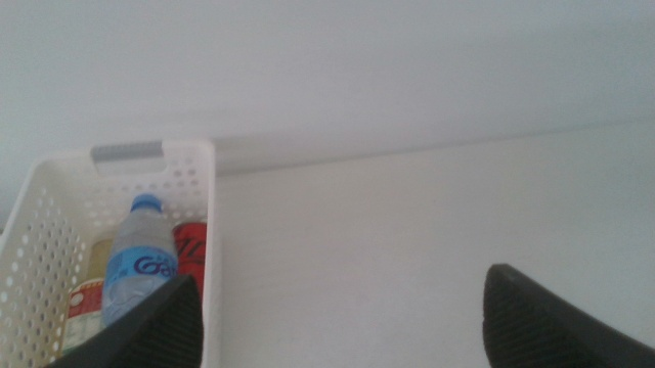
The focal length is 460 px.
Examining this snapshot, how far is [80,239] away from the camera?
1.750 ft

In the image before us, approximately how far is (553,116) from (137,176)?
602 millimetres

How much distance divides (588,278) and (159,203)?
0.51m

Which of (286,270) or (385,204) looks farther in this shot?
(385,204)

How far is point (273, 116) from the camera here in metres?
0.61

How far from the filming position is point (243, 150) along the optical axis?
64.9 cm

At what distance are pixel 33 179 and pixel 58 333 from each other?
0.16 meters

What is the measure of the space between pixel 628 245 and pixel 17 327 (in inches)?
26.26

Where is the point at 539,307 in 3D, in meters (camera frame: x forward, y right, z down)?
(0.091, 0.041, 0.024)

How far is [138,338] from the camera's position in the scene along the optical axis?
0.09m

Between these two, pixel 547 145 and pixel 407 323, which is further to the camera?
pixel 547 145

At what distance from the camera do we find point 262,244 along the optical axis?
582mm

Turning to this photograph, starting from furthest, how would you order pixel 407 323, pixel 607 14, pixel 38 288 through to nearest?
pixel 607 14 → pixel 407 323 → pixel 38 288

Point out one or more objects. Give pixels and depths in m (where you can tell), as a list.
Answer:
- water bottle [143,268]
- red can [191,254]: 0.499 m

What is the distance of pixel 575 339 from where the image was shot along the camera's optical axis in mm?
79

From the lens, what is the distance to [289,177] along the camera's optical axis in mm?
662

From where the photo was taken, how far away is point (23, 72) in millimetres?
498

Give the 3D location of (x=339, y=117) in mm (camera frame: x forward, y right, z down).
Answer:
(640, 9, -96)
